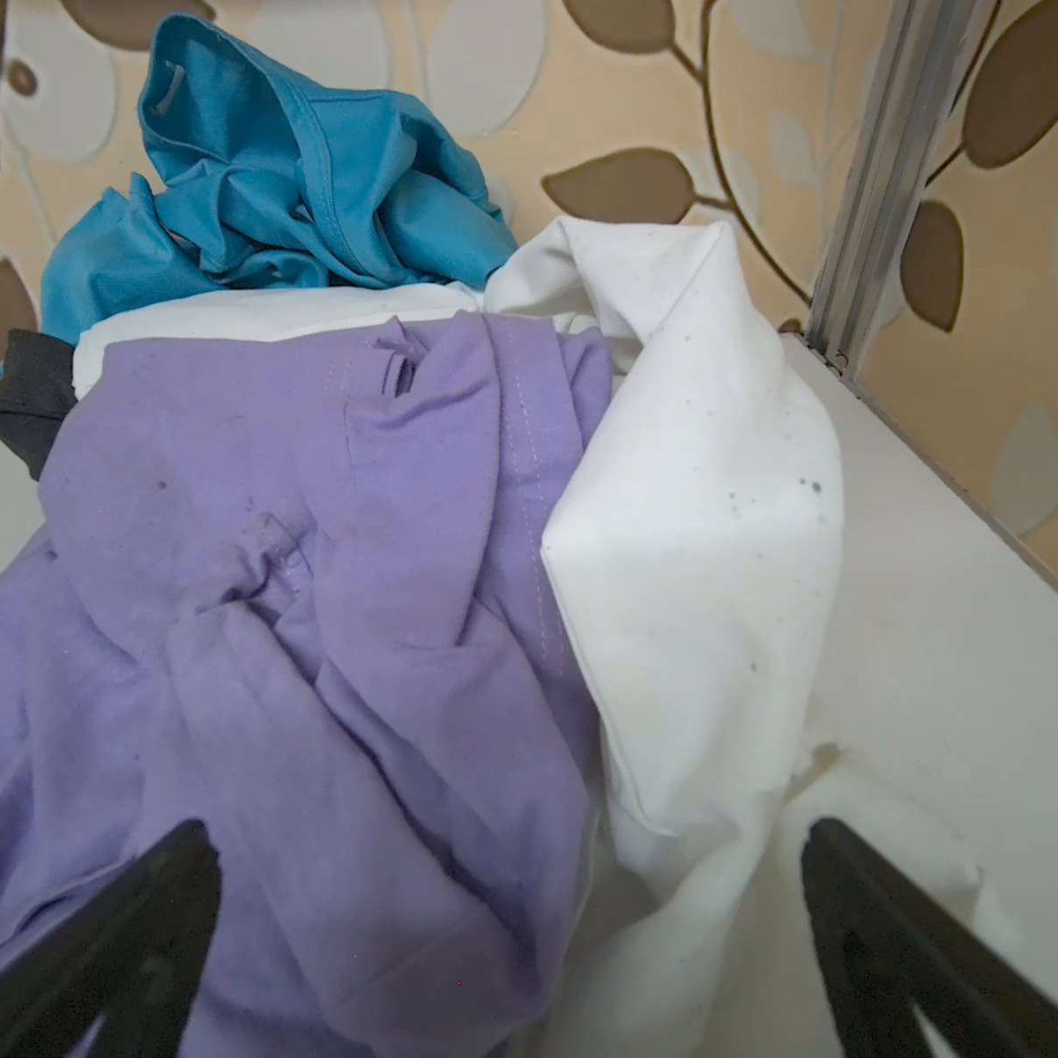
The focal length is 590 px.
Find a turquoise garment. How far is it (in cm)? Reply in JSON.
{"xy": [324, 185], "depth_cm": 28.7}
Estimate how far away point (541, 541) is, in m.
0.148
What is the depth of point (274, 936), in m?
0.135
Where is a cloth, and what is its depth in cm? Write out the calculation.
Pixel: (29, 402)
Opposite edges: (15, 453), (51, 338)
Size in the image = sqrt((51 - 15)^2 + (453 - 338)^2) = 121 px
True size: about 5.2 cm
Depth = focal length * true size / size in the image = 590 * 5.2 / 121 = 25.4 cm
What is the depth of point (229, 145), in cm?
32.7
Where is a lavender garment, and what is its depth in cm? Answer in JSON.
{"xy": [264, 644], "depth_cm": 15.4}
